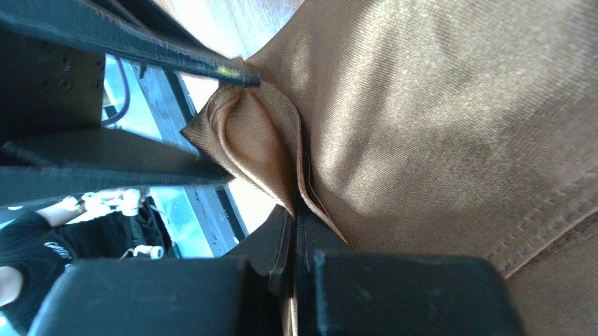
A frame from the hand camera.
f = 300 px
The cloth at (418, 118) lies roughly 8.0 centimeters from the fingertips.
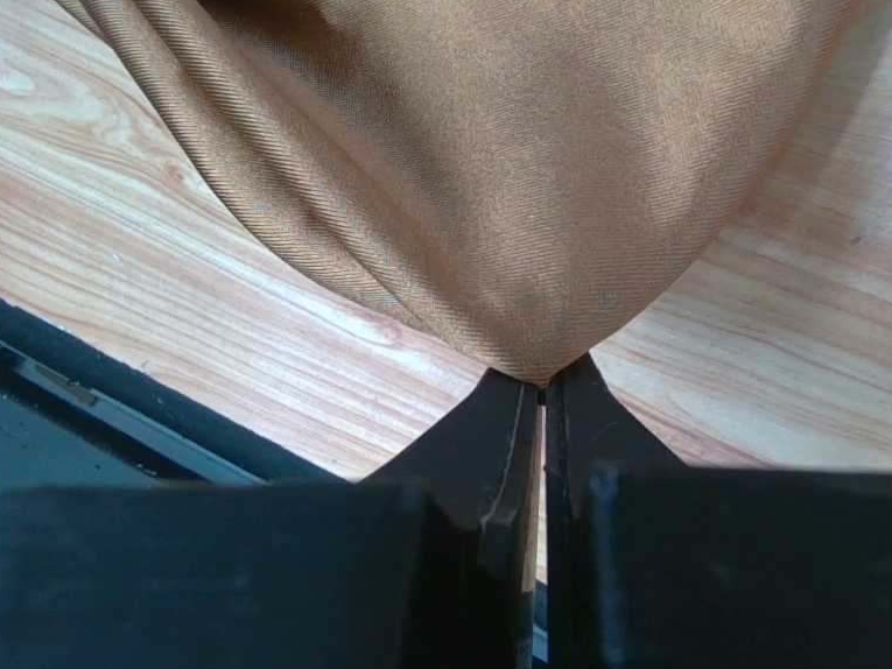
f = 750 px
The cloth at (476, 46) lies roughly 6.4 centimeters from the fingertips.
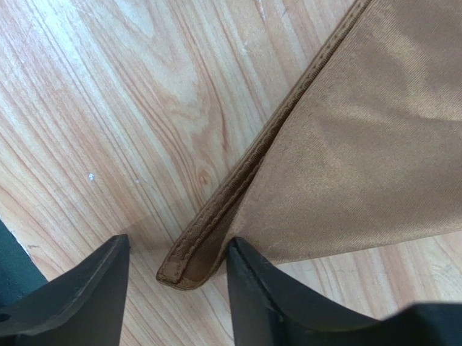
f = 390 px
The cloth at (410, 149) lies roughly 9.4 centimeters from the fingertips.
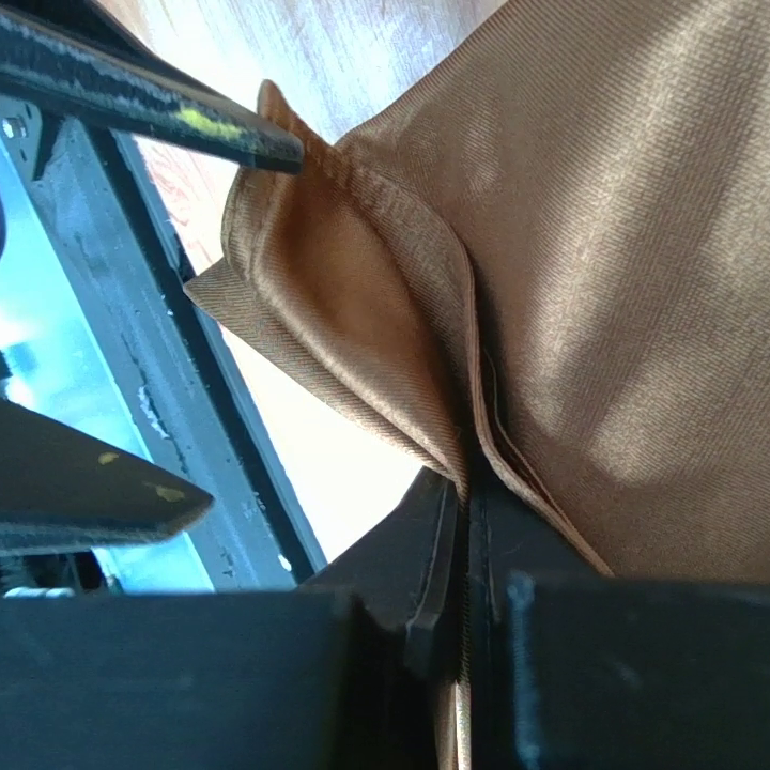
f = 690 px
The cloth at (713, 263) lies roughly 7.3 centimeters from the fingertips.
